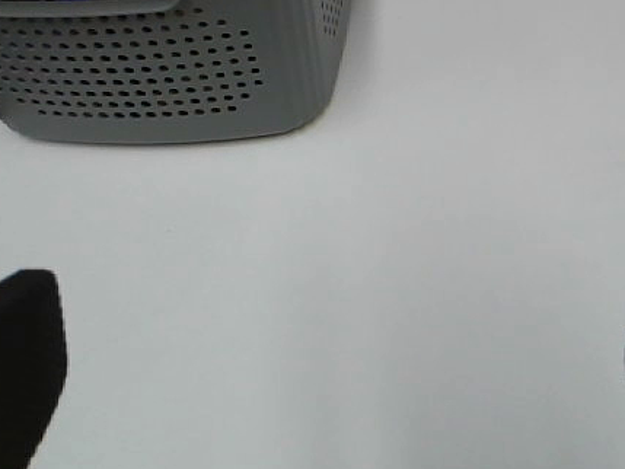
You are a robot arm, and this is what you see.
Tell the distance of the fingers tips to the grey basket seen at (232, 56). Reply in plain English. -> Right now, the grey basket is 28.3 cm from the gripper tips.
